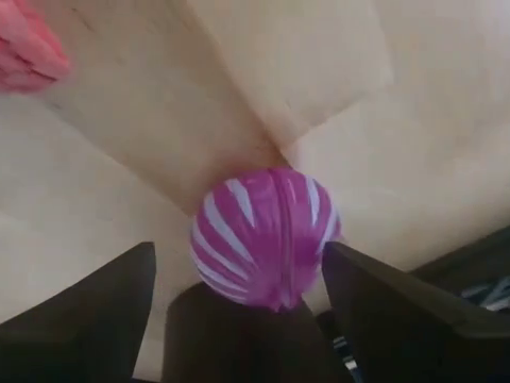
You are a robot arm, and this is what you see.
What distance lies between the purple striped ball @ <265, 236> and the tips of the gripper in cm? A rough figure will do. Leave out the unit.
1
